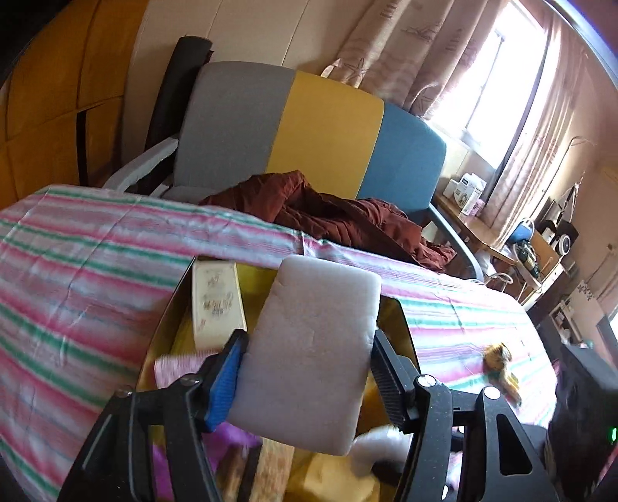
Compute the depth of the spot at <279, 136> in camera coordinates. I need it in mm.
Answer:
776 mm
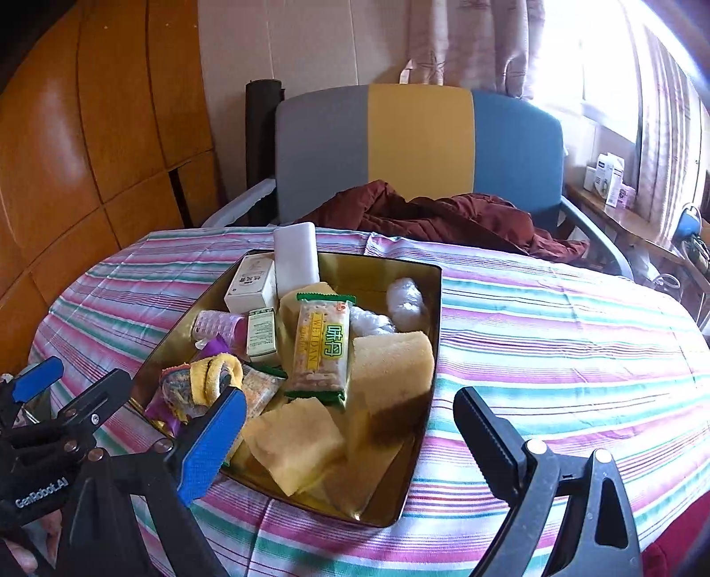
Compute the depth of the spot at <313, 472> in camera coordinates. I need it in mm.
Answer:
176 mm
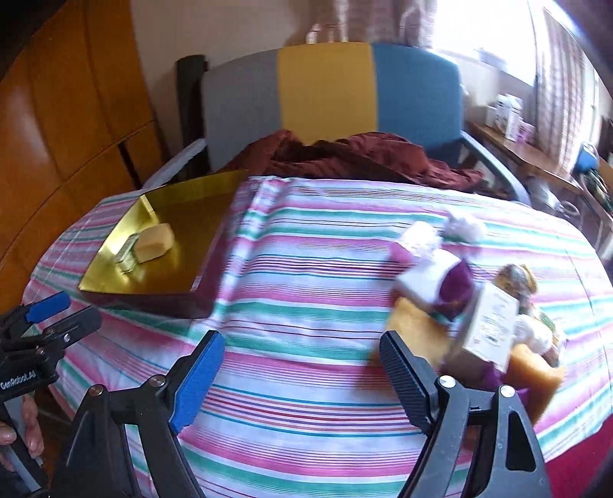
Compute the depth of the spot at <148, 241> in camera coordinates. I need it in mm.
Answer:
327 mm
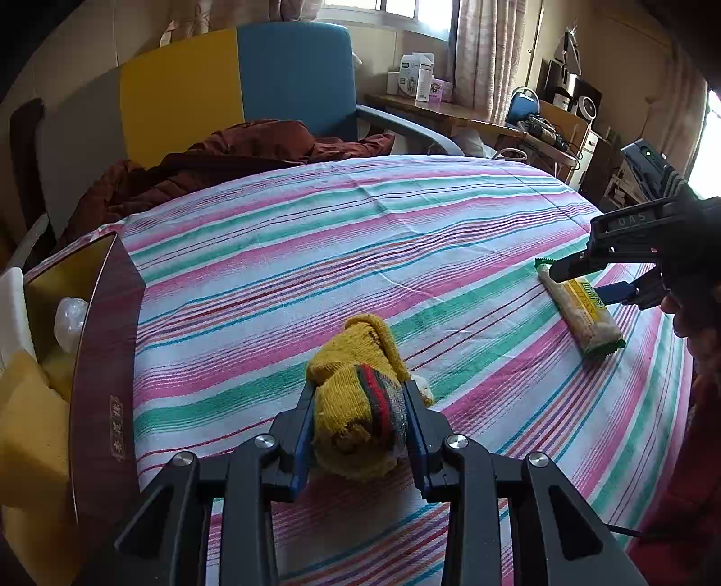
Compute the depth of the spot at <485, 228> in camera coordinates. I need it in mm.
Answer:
270 mm
